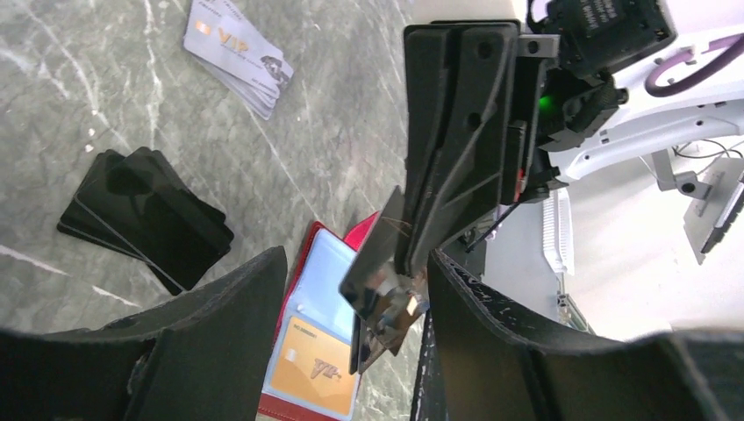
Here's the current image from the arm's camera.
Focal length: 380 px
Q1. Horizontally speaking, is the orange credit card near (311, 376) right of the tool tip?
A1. nope

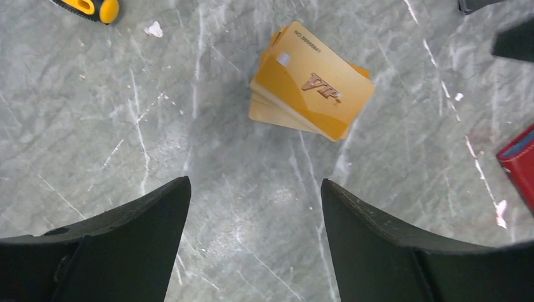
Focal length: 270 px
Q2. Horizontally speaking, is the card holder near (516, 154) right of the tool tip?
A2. yep

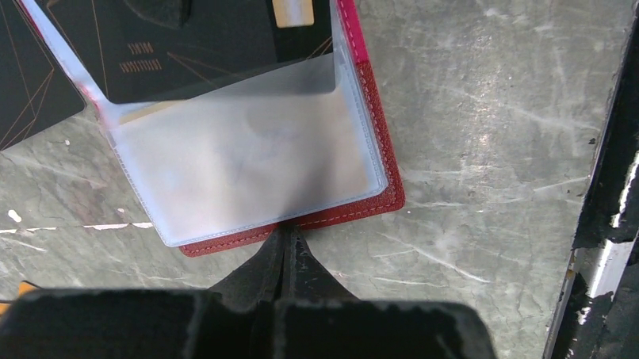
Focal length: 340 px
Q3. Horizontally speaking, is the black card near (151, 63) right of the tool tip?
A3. nope

